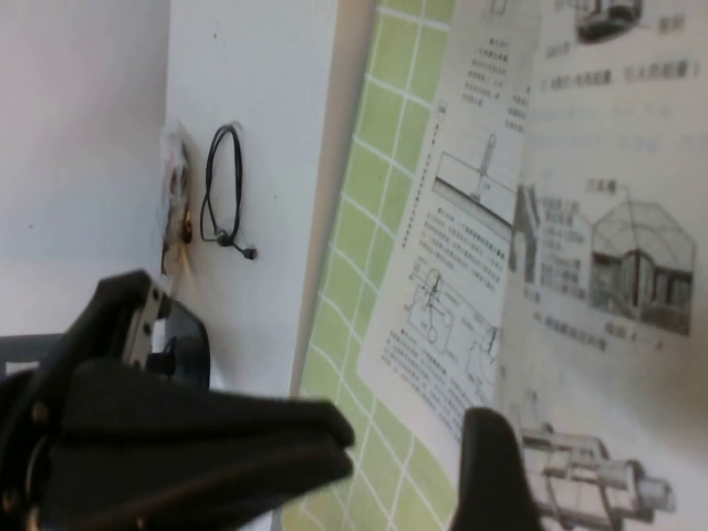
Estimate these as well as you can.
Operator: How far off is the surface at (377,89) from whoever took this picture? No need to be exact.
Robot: about 433 mm
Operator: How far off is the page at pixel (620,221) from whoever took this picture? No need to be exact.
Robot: about 223 mm
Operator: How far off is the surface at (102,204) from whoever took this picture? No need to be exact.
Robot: about 1218 mm
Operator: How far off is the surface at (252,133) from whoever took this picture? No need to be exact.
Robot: about 685 mm
